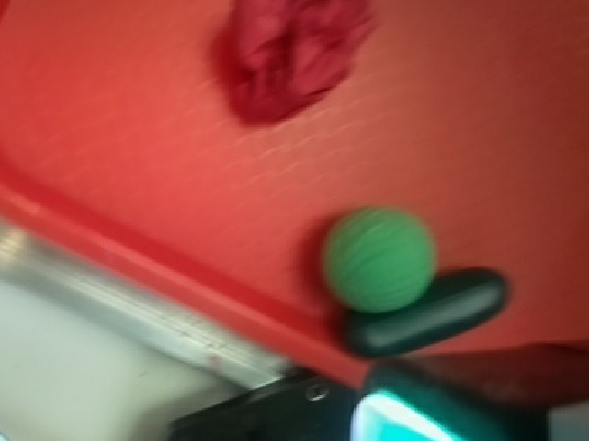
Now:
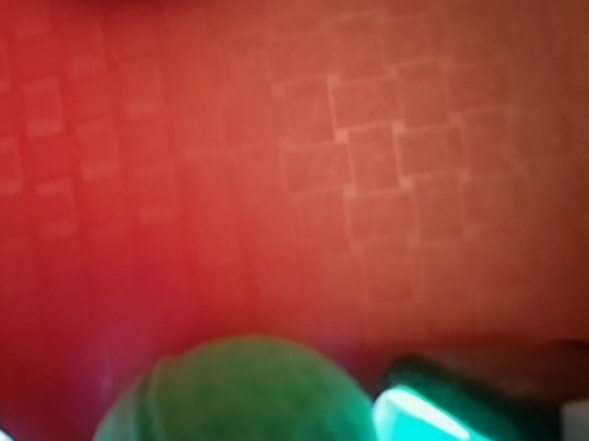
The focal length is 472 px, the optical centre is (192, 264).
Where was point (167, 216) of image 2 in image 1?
[293, 206]
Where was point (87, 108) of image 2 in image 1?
[256, 170]
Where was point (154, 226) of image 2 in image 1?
[289, 211]
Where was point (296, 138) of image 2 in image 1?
[335, 169]
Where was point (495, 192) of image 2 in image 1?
[404, 176]
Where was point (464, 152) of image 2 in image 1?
[392, 164]
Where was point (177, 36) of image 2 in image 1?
[286, 137]
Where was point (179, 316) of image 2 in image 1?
[303, 242]
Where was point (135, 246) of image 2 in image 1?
[283, 219]
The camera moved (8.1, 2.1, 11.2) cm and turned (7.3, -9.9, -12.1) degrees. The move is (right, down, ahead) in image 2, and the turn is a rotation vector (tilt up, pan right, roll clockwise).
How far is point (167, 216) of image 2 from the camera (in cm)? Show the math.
In image 1: (293, 206)
Lens distortion: small
With the camera's turn undone = (293, 206) rotated by (-7.3, 9.9, 12.1) degrees = (385, 297)
Disparity in x = 385 - 167 = 218 px
Pixels from centre = 385 - 192 = 193 px
Depth = (focal length * move right - pixels from centre * move ahead) / disparity = (472 * 8.1 - 193 * 11.2) / 218 = (3823.2 - 2161.6) / 218 = 1661.6 / 218 = 7.6 cm
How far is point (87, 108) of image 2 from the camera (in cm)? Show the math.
In image 1: (256, 170)
Lens distortion: small
With the camera's turn undone = (256, 170) rotated by (-7.3, 9.9, 12.1) degrees = (352, 253)
Disparity in x = 352 - 87 = 265 px
Pixels from centre = 352 - 192 = 160 px
Depth = (focal length * move right - pixels from centre * move ahead) / disparity = (472 * 8.1 - 160 * 11.2) / 265 = (3823.2 - 1792) / 265 = 2031.2 / 265 = 7.7 cm
